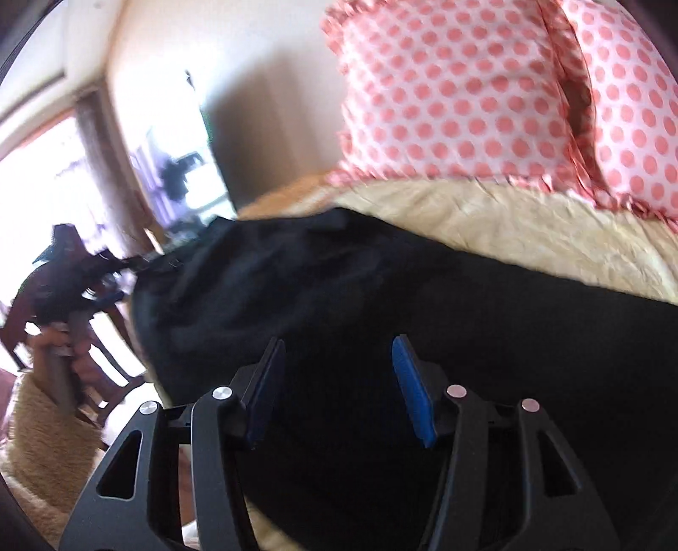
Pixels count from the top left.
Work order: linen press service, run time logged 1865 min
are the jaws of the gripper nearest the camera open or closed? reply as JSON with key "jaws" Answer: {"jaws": "open"}
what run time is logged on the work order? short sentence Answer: The logged run time is 1865 min.
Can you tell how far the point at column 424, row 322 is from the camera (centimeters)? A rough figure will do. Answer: Approximately 16 cm.
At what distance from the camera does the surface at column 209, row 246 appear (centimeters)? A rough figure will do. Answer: Approximately 34 cm.
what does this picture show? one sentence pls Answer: A gripper's view of black fabric on a bed with polka-dot pillows, with a person's hand holding a second dark device on the left.
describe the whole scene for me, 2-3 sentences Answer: A large piece of black fabric is spread across a bed with a beige cover, and pink polka-dot pillows with ruffled edges sit behind it. Two black jaws with blue inner faces are in the foreground. On the left, a hand in a fuzzy tan sleeve holds another dark gripper-like device at the fabric's edge, with a bright area behind.
